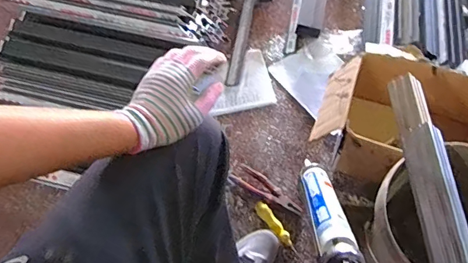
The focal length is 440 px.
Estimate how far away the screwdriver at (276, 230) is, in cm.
106.0
